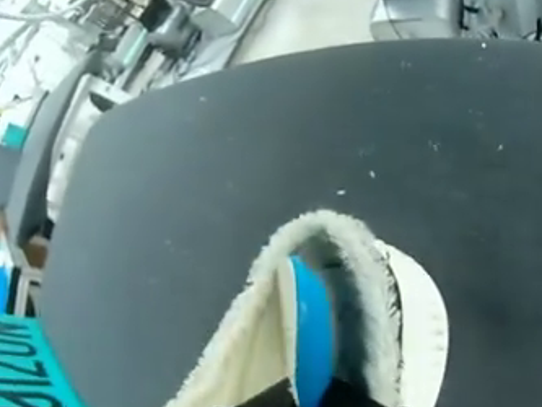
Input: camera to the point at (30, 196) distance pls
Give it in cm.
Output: 93.7 cm
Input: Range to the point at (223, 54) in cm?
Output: 170.4 cm
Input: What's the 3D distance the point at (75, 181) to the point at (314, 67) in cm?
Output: 44.8 cm
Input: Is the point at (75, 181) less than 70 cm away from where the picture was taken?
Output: yes
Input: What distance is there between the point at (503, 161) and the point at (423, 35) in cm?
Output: 82.5 cm
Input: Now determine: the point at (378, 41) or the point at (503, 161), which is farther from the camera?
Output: the point at (378, 41)
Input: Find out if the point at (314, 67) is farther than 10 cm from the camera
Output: yes
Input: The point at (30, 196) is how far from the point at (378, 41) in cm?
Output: 113.7 cm
